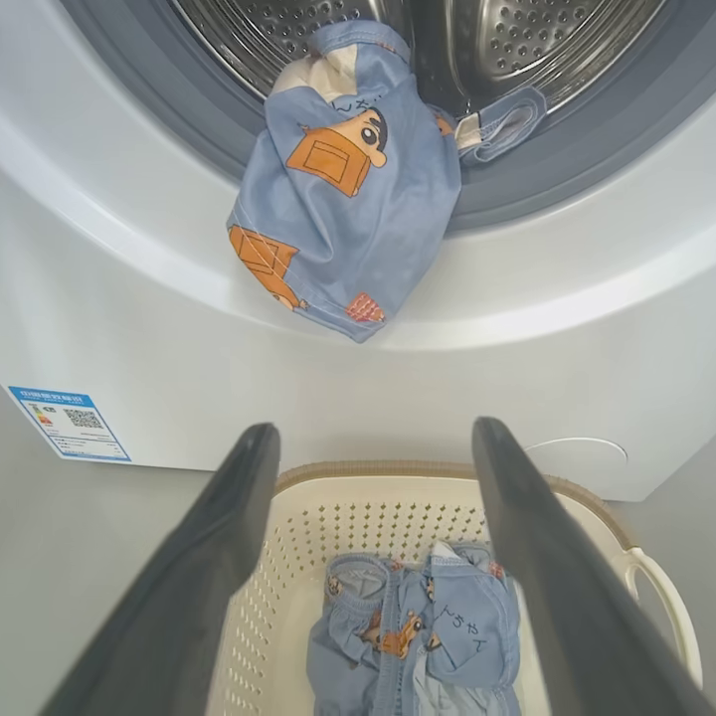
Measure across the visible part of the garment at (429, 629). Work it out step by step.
Physical span ≈ 15.6 cm
Edges: (312, 629), (517, 629)
Apparent span = 517 - 312 = 205 px
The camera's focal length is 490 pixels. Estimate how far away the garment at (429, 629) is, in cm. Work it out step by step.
Depth = focal length · physical span / apparent span = 490 · 15.6 / 205 = 37.3 cm
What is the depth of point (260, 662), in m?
0.336
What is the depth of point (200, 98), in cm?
24.6
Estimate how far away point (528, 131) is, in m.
0.273
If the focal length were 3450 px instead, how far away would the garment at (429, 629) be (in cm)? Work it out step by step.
Depth = focal length · physical span / apparent span = 3450 · 15.6 / 205 = 262.5 cm
